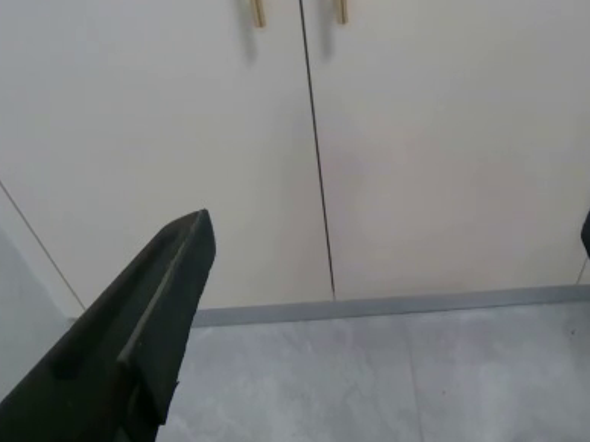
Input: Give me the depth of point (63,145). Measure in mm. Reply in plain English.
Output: Point (63,145) lies at roughly 621 millimeters from the camera.
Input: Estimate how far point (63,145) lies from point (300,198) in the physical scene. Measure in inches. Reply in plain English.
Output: The distance of point (300,198) from point (63,145) is about 11.3 inches.
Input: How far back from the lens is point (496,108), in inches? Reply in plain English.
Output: In camera coordinates, point (496,108) has a depth of 22.4 inches.
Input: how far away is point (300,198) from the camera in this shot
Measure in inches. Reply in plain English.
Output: The camera sees point (300,198) at a depth of 26.3 inches.
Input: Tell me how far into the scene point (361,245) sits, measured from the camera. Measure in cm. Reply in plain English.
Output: Looking through the camera, point (361,245) is about 72.7 centimeters away.
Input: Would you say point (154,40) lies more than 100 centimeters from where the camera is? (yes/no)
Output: No
